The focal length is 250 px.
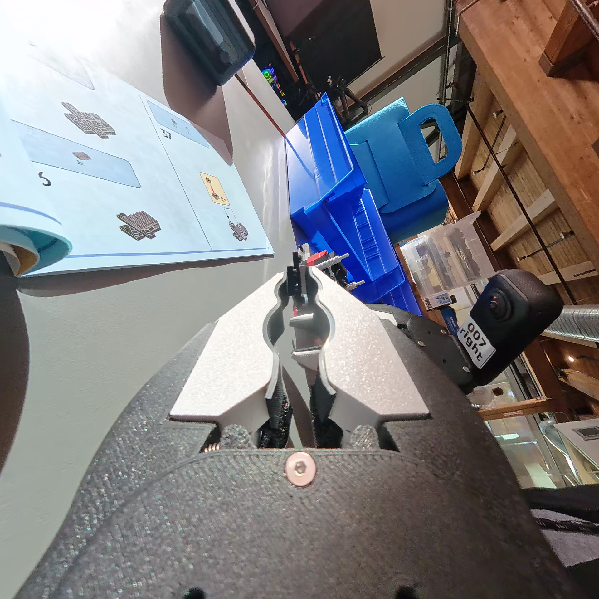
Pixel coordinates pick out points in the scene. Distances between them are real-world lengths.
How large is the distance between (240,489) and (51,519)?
0.238ft

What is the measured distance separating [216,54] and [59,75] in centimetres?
21.0

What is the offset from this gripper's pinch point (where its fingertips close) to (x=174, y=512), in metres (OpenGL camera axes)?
(-0.022, -0.054, 0.108)

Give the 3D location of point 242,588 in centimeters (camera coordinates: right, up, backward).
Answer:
(-0.8, -4.3, -3.7)

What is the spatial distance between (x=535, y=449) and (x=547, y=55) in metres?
6.191

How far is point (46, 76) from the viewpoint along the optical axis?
0.120 m

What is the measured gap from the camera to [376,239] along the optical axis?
1.644ft

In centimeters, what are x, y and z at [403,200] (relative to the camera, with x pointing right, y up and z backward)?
(26.6, 25.3, -64.2)

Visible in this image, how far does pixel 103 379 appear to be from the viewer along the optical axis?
9.7 cm

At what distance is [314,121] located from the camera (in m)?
0.446

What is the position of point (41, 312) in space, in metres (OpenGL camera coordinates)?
(-0.091, -0.004, -0.089)

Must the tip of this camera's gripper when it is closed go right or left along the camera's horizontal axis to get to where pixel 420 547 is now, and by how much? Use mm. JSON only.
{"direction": "right", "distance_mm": 19}

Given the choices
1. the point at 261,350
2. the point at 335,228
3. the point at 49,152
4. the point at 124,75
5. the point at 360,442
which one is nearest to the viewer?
the point at 360,442

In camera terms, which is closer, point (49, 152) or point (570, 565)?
point (49, 152)

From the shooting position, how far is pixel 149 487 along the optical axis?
0.157 ft

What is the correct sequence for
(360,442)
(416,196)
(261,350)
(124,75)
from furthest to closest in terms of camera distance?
(416,196), (124,75), (261,350), (360,442)

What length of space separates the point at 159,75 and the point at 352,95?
4.212 m

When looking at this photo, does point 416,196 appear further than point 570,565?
Yes

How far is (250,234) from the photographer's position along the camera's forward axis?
0.235 meters

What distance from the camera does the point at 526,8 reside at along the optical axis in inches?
119.89

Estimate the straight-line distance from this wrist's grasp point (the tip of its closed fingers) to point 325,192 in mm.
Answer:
209

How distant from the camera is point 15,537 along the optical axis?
6.7cm

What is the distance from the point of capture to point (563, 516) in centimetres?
23.6

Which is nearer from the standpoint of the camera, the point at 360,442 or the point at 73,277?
the point at 360,442

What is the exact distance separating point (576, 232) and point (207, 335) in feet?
14.996

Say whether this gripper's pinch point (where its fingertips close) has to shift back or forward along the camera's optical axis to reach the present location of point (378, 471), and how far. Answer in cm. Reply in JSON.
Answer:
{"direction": "back", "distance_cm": 10.3}

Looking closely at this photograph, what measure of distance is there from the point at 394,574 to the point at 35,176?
132mm
